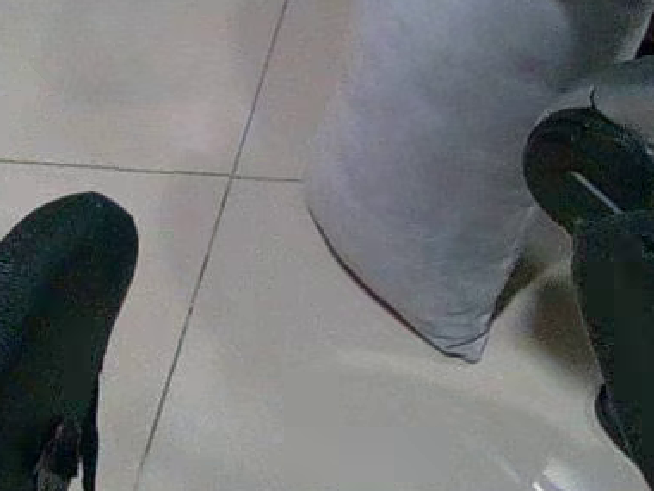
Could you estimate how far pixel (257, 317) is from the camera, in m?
Roughly 0.701 m.
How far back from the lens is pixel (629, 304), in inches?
It's roughly 3.5 in from the lens.
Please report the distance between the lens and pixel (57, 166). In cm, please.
Depth: 82.9 cm.
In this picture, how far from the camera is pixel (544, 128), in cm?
Somewhere near 41.4 cm.
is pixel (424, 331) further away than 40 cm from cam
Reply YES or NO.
YES
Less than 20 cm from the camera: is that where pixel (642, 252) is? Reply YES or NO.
YES
